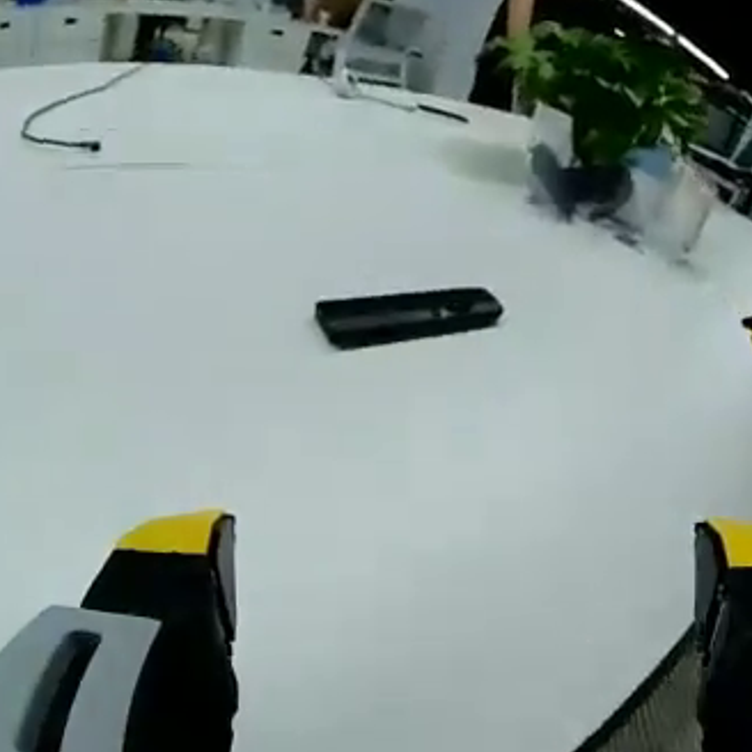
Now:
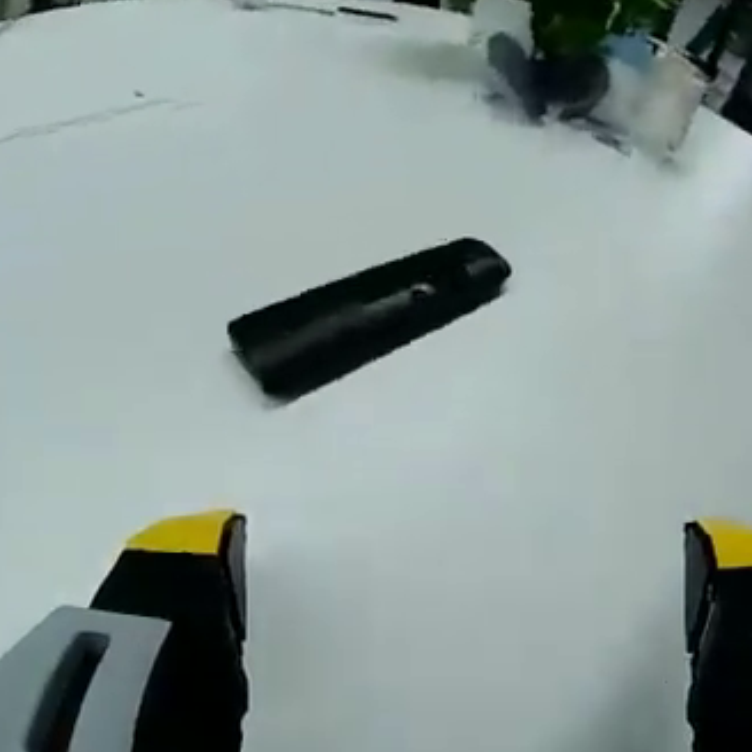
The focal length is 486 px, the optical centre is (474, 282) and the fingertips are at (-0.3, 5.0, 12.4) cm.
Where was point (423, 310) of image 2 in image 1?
[438, 323]
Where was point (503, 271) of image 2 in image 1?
[497, 312]
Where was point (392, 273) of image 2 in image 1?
[425, 298]
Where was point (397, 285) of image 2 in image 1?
[425, 305]
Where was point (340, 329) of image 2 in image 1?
[383, 320]
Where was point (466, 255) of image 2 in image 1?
[477, 298]
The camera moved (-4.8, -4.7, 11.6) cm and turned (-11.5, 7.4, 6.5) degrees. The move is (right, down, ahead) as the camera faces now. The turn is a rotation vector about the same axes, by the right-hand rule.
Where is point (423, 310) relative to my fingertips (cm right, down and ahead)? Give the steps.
In image 1: (438, 323)
Lens distortion: small
Without the rotation = (438, 323) rotated by (11.5, -7.4, -6.5) degrees = (373, 233)
Shift in y = 233 - 310 = -77 px
Pixels from centre = 233 - 282 = -49 px
Depth = (focal length * move down - pixels from centre * move ahead) / shift = (486 * (-4.7) - (-49) * 11.6) / (-77) = (-2284.2 - (-568.4)) / (-77) = -1715.8 / (-77) = 22.3 cm
Right of the camera = (x - centre x) * depth / focal length = (423 - 474) * 22.3 / 486 = -2.3 cm
Down from the camera = (y - centre y) * depth / focal length = (310 - 282) * 22.3 / 486 = 1.3 cm
Offset = (right, down, depth) - fingertips = (-2.3, 1.3, 22.3) - (-0.3, 5.0, 12.4) = (-2.0, -3.7, 9.9) cm
Between the fingers? no
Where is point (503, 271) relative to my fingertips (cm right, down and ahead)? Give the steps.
In image 1: (497, 312)
Lens distortion: small
Without the rotation = (497, 312) rotated by (11.5, -7.4, -6.5) degrees = (432, 215)
Shift in x = 432 - 503 = -71 px
Pixels from centre = 432 - 474 = -42 px
Depth = (focal length * move right - pixels from centre * move ahead) / shift = (486 * (-4.8) - (-42) * 11.6) / (-71) = (-2332.8 - (-487.2)) / (-71) = -1845.6 / (-71) = 26.0 cm
Right of the camera = (x - centre x) * depth / focal length = (503 - 474) * 26.0 / 486 = 1.6 cm
Down from the camera = (y - centre y) * depth / focal length = (271 - 282) * 26.0 / 486 = -0.6 cm
Offset = (right, down, depth) - fingertips = (1.6, -0.6, 26.0) - (-0.3, 5.0, 12.4) = (1.9, -5.6, 13.6) cm
Between the fingers? no
